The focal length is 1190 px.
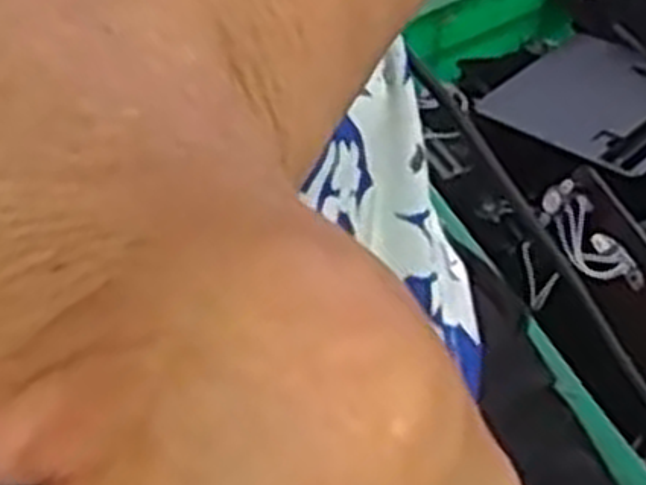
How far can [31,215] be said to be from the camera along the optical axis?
0.320 feet

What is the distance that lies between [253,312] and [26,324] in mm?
20

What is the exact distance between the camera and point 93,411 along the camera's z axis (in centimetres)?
8.6

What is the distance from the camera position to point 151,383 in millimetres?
83

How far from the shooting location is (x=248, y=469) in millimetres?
80

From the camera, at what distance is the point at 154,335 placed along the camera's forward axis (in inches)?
3.32

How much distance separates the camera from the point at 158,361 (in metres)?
0.083

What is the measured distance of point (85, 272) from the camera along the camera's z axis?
0.091 m

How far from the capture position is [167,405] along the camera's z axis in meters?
0.082

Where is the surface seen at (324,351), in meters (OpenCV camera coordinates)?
(0.000, 0.007, 0.082)

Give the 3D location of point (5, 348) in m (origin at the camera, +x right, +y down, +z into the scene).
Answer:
(-0.024, 0.008, 0.093)

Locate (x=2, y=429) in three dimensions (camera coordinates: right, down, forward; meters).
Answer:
(-0.023, 0.014, 0.090)

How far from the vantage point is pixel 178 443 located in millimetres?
81
